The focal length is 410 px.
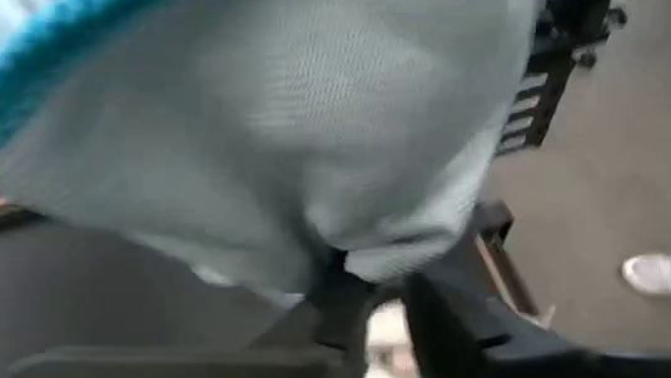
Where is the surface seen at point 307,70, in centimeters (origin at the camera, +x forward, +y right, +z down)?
(7.4, -0.5, -2.1)

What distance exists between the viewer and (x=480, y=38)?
0.077 meters

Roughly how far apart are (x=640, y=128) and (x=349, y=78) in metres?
1.663

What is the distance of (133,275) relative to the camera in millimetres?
460

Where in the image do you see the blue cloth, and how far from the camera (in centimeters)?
[258,122], 7.9 centimeters

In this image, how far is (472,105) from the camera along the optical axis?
0.085 metres

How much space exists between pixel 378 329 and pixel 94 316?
315mm

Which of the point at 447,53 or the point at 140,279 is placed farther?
the point at 140,279

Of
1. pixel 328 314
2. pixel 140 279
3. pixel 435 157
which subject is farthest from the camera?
pixel 140 279

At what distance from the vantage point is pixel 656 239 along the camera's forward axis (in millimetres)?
1144

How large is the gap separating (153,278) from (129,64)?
1.429ft

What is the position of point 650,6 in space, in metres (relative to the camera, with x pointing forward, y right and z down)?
(1.666, 1.320, -0.764)

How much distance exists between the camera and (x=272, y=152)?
0.271ft

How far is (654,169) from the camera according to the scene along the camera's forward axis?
49.77 inches

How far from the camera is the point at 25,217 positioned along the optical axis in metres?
0.536

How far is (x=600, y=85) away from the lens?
4.853 feet

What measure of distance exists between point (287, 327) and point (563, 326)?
1239 millimetres

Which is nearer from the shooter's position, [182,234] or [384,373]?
[182,234]
